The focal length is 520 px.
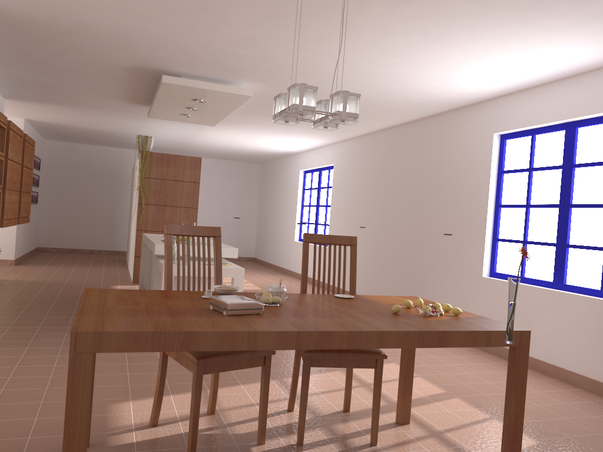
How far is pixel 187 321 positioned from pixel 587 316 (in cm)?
343

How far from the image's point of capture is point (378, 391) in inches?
106

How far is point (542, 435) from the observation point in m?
3.02

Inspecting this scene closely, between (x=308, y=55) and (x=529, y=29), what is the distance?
5.58 feet

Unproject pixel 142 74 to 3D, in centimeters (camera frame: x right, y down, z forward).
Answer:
(-163, -155, 533)

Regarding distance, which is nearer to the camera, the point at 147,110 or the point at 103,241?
the point at 147,110

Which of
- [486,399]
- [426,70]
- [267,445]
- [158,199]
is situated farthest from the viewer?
[158,199]

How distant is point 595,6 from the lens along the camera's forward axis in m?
3.03

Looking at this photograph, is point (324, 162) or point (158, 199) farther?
point (324, 162)

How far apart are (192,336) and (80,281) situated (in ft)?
21.5

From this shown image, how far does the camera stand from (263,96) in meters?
5.88

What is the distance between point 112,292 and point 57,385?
1.27 meters

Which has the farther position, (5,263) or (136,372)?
(5,263)

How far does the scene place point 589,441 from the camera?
9.75 ft

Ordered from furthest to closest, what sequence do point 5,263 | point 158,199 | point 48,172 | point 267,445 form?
point 48,172 > point 5,263 > point 158,199 > point 267,445

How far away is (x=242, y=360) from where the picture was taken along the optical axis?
8.22 ft

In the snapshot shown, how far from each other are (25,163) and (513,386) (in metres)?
6.78

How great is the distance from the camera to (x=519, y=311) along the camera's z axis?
4.72 m

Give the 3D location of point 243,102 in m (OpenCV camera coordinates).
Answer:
(-0.62, -1.34, 5.63)

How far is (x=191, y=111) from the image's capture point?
251 inches

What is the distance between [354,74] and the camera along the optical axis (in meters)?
4.76

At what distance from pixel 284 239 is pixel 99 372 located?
7.75 m

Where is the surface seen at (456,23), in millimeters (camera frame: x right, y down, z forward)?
(1012, -1328, 3419)
